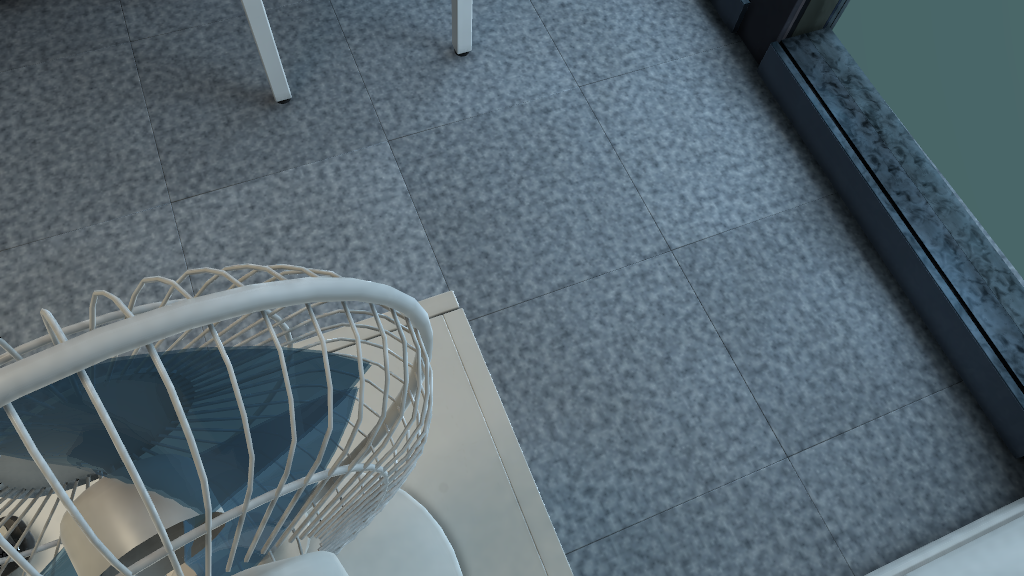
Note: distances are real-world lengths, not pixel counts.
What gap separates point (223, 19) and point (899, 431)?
185.0 cm

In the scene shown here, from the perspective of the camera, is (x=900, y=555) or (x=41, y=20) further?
(x=41, y=20)

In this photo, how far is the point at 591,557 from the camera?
4.417 feet

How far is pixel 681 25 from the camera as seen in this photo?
195.3cm

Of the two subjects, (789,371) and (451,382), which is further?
(789,371)

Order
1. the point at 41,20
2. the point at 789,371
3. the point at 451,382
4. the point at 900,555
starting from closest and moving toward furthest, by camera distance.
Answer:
the point at 451,382
the point at 900,555
the point at 789,371
the point at 41,20

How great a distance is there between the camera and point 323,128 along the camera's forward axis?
1.732 meters

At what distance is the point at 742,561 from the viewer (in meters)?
1.360

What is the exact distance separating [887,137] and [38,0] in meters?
2.112

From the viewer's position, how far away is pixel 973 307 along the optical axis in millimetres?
1514

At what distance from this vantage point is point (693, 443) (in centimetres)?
145.4

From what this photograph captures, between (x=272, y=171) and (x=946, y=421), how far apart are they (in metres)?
1.551

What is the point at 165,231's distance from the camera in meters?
1.586

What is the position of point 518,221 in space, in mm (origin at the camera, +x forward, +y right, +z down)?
(1653, 15, -151)

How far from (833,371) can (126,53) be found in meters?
1.807

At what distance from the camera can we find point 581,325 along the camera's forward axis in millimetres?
1550

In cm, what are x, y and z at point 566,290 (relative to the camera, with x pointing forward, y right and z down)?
(158.4, 11.8, 0.5)

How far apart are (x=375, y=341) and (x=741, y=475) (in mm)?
1053

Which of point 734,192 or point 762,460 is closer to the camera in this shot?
point 762,460

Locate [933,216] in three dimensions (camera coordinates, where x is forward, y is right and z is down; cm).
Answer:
(160.9, 92.8, -15.7)

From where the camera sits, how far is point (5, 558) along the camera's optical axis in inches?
12.52

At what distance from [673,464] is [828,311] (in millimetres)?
508

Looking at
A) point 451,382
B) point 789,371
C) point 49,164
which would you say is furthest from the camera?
point 49,164
